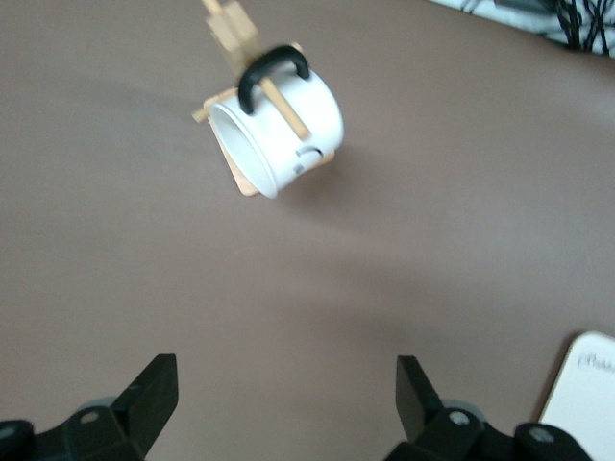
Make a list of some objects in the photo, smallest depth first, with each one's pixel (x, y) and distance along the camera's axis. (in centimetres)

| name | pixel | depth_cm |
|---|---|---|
| wooden mug rack | [237, 37] | 24.9 |
| white mug | [253, 133] | 29.3 |

